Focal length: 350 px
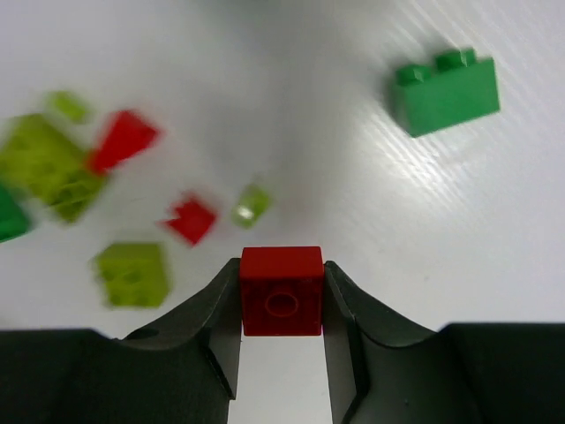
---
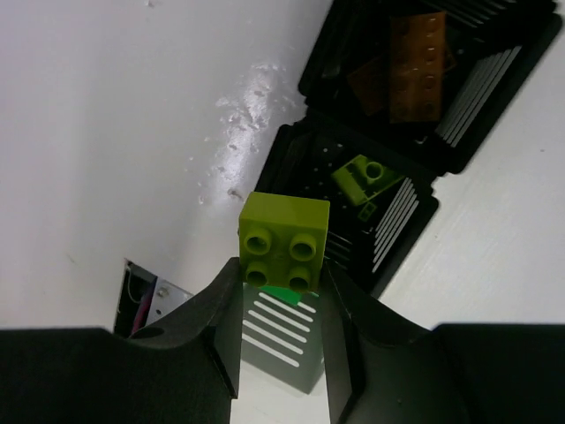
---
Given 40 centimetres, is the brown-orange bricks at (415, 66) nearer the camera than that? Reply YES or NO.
YES
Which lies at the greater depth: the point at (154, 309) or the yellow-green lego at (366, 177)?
point at (154, 309)
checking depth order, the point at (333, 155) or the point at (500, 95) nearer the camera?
point at (500, 95)
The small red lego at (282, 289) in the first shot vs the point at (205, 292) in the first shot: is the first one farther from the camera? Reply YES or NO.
YES
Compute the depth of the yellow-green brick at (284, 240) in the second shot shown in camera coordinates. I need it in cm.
11.8
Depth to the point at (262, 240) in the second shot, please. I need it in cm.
12.1
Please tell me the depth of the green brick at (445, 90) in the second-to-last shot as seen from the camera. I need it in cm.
12.4
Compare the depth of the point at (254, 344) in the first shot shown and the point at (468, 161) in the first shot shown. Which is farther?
point at (254, 344) in the first shot shown
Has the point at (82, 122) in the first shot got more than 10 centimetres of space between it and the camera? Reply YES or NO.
YES
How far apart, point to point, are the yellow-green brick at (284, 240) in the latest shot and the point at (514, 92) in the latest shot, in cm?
11.1
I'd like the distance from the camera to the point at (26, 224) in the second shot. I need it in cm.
37.6
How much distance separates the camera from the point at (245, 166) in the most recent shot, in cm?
28.7
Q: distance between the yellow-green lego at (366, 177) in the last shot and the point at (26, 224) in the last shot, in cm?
36.9
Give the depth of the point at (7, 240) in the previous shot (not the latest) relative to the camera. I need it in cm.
19.1
